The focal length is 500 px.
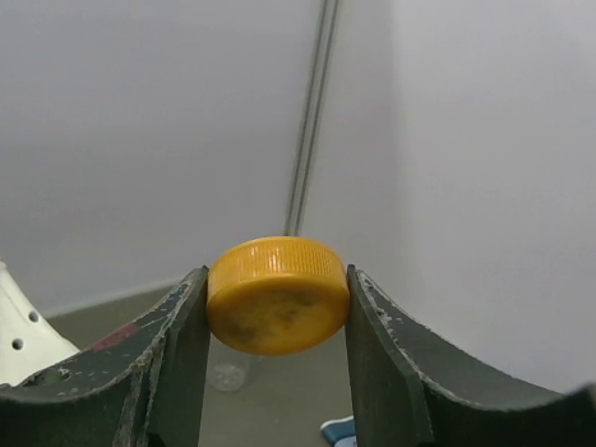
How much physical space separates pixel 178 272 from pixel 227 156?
10.23 inches

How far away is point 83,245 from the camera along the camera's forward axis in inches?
34.14

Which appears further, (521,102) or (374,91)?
(374,91)

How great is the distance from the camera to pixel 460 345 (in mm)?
876

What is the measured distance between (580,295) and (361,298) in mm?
702

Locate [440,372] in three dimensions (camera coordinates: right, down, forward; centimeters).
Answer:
(2.2, 2.3, 7.9)

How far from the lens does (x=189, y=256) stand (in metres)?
1.024

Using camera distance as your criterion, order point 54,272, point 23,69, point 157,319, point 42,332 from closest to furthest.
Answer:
point 157,319 → point 42,332 → point 23,69 → point 54,272

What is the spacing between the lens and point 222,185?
3.277ft

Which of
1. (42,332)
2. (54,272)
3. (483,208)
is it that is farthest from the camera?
(54,272)

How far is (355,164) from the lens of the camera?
3.281ft

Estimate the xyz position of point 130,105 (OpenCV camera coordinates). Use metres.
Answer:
(-0.273, -0.193, 0.808)

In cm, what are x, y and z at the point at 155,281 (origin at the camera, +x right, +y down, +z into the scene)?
(-28.5, 11.5, 99.7)

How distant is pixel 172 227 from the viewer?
969mm

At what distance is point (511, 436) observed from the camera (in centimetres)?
4.6

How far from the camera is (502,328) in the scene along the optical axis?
808 millimetres

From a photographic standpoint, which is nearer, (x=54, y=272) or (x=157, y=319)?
(x=157, y=319)

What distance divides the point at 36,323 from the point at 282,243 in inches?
9.97

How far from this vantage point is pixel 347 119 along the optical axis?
0.994 m

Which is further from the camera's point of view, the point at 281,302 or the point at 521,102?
the point at 521,102

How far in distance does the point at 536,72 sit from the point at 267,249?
704 millimetres

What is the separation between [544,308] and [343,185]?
0.444 metres

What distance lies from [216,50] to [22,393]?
86.6cm
